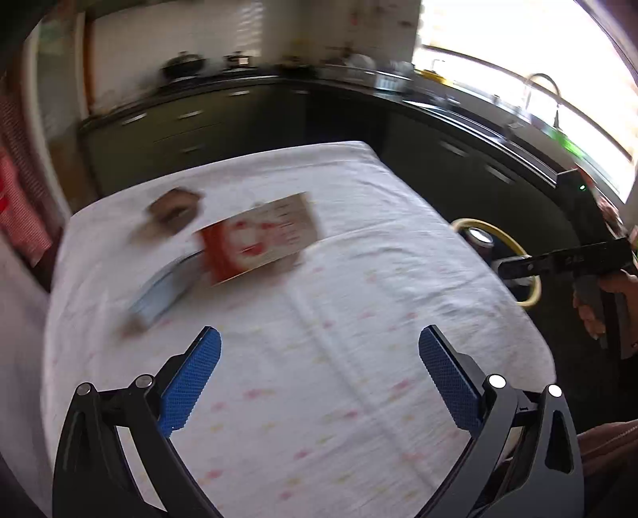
Checking the pale blue wrapper at (164, 291) against the bin at (514, 243), the one with less depth is the pale blue wrapper.
Checking the white cloth-covered table at (319, 359) against pixel (381, 443), the one with less depth is pixel (381, 443).
Checking pixel (457, 119) against pixel (305, 52), the one with less depth is pixel (457, 119).
Checking pixel (255, 363) against pixel (370, 110), the one with less depth is pixel (255, 363).
Checking pixel (283, 97) against pixel (348, 123), the one with less depth is pixel (348, 123).
